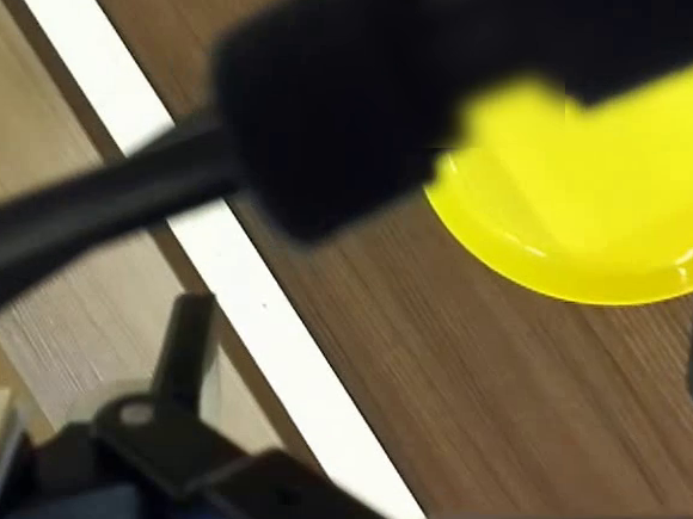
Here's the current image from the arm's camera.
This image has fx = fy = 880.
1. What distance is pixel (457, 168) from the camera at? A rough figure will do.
19 inches
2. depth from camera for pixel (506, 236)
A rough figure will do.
19 inches
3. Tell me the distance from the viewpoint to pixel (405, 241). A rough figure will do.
21 inches
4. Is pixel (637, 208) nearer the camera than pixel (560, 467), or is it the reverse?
pixel (637, 208)
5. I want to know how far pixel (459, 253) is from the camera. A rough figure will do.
20 inches
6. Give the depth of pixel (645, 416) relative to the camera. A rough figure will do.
19 inches
